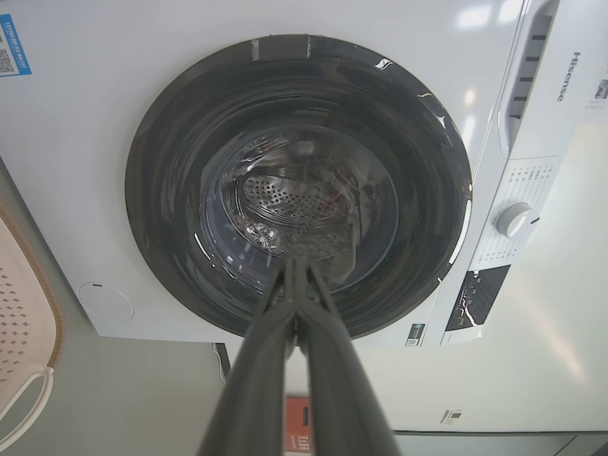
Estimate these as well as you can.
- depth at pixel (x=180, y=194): 468 mm
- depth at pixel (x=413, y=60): 390 mm
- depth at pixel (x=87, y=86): 412 mm
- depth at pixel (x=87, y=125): 437 mm
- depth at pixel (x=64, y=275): 628 mm
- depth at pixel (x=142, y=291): 601 mm
